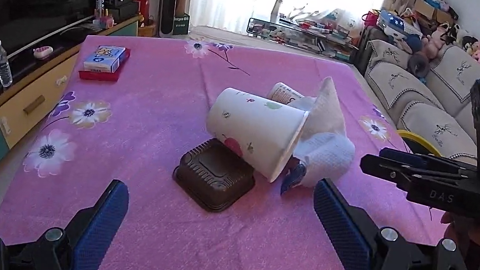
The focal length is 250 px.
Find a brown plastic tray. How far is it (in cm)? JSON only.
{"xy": [214, 180], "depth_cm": 21.7}
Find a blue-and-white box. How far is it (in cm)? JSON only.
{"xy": [104, 61], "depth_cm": 36.1}
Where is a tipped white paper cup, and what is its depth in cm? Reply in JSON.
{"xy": [256, 129], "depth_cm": 21.3}
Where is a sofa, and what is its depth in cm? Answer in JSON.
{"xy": [420, 101], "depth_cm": 127.6}
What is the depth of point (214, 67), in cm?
46.4
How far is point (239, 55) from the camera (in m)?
0.503
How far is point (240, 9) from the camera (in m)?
2.703
